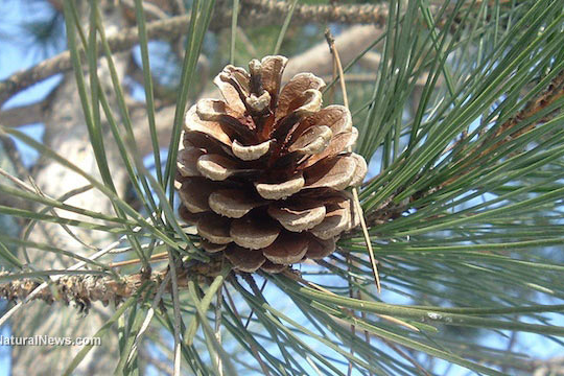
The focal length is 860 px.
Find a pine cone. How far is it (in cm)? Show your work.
Position in the image: (267, 169)
Endpoints: (261, 61), (276, 272)
Span in pixels = sqrt((276 - 261)**2 + (272 - 61)**2) = 212 px
Actual span ~ 6.9 cm
Depth = focal length * actual span / span in pixels = 860 * 6.9 / 212 = 28.0 cm
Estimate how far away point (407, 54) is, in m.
0.287
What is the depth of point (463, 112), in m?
0.274
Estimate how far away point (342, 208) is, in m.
0.283
